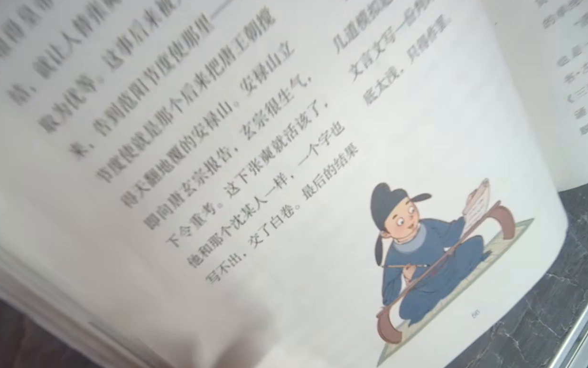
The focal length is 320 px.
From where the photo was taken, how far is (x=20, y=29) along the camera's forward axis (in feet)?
0.24

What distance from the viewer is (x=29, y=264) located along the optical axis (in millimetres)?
84

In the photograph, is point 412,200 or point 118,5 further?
point 412,200

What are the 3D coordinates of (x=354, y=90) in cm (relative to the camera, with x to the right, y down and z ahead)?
(1.9, -2.7, 10.3)

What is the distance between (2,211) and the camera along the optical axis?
0.08 m

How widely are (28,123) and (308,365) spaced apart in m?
0.12

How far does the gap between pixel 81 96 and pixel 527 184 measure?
0.550 ft

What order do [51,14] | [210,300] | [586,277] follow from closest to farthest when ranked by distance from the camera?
[51,14], [210,300], [586,277]

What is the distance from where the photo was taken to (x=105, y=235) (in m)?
0.09

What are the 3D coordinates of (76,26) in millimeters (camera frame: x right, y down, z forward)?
(-52, -35, 77)

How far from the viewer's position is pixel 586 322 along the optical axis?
217 mm

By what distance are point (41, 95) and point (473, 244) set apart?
6.11 inches

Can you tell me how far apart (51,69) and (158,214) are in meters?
0.04

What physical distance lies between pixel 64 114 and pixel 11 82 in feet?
0.04

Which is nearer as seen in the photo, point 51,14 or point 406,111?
point 51,14

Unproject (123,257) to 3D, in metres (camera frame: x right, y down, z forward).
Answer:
(-0.052, 0.021, 0.092)

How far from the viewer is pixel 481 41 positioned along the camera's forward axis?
12.2 centimetres

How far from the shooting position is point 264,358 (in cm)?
11.4

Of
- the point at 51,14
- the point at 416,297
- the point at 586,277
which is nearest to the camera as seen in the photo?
the point at 51,14

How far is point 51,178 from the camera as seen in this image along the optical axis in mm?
82

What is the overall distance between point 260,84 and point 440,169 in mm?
73

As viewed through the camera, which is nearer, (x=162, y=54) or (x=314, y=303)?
(x=162, y=54)

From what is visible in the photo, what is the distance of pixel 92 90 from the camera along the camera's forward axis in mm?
81
